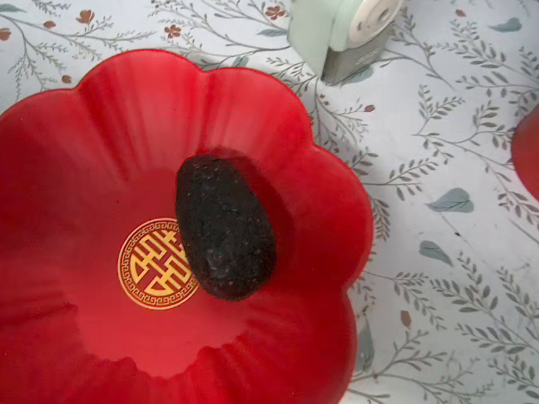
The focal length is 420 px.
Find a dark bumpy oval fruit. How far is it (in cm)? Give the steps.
Pixel: (225, 229)
Edges: (203, 155), (246, 297)
Apparent span = √((246 − 203)² + (297 − 155)²) = 148 px
Real span ≈ 8.7 cm
Distance from the camera = focal length × real span / apparent span = 420 × 8.7 / 148 = 24.7 cm
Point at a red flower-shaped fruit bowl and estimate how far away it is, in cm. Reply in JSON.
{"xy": [147, 375], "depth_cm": 25.5}
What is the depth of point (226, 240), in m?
0.23
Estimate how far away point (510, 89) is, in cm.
32.2
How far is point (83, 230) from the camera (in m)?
0.29
